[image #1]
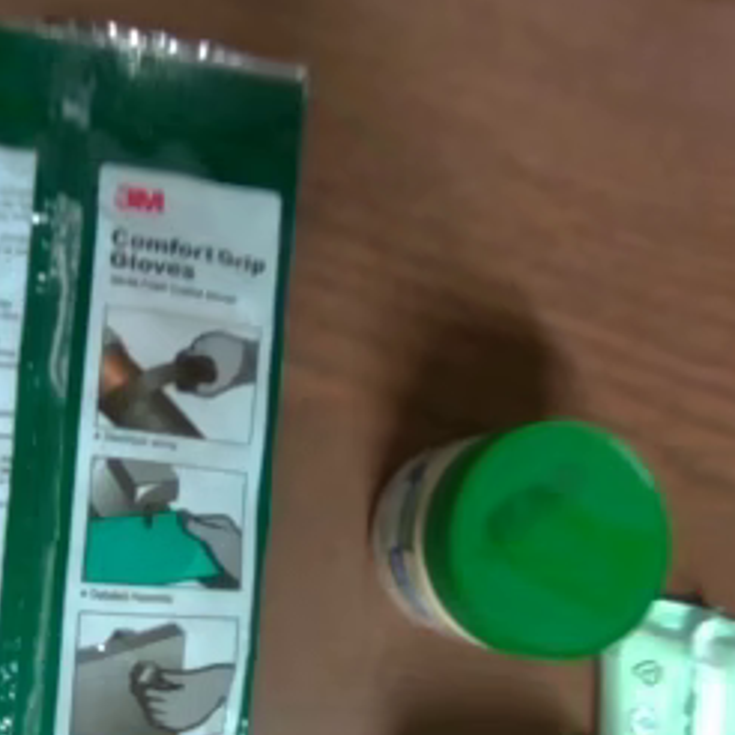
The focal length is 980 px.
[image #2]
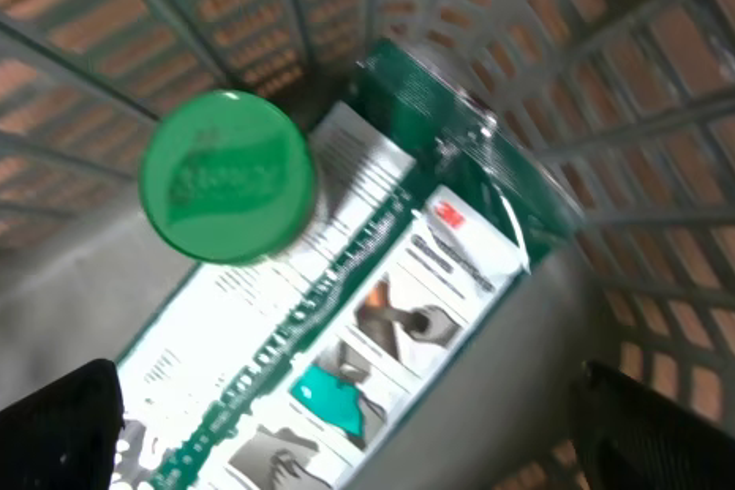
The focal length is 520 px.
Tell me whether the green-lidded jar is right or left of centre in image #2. left
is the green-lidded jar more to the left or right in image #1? right
